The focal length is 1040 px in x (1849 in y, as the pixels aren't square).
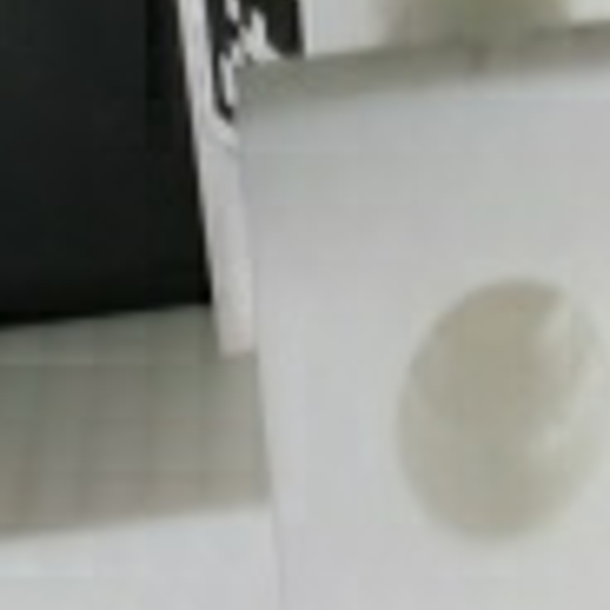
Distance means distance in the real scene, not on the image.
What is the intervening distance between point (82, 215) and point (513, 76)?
4.18 inches

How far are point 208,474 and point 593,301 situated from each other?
0.084 m

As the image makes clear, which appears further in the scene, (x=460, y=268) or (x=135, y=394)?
(x=135, y=394)

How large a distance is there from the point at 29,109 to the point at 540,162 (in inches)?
4.08

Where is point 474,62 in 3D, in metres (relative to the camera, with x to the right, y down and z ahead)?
(0.017, -0.014, 0.105)

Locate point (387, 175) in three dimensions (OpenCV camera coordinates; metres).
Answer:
(0.009, -0.008, 0.108)

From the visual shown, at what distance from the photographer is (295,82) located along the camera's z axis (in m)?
0.107

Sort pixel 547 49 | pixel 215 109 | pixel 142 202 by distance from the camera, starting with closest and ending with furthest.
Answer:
pixel 547 49 → pixel 215 109 → pixel 142 202

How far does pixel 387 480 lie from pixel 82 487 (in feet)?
0.245

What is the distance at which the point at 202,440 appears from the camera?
18.5cm

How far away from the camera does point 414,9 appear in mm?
139

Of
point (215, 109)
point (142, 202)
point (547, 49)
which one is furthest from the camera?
point (142, 202)

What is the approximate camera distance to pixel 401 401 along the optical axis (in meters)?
0.123

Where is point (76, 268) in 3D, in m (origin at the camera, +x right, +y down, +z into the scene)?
(-0.042, -0.004, 0.196)

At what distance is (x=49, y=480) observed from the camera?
184mm

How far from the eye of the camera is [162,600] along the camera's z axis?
0.185 m

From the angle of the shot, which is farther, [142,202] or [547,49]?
[142,202]

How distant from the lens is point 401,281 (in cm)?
11.4

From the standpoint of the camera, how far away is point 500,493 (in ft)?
0.428

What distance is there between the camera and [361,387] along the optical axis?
120 mm

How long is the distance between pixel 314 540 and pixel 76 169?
0.254 feet

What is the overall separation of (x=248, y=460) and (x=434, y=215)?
0.078 m

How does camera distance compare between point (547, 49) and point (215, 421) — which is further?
point (215, 421)
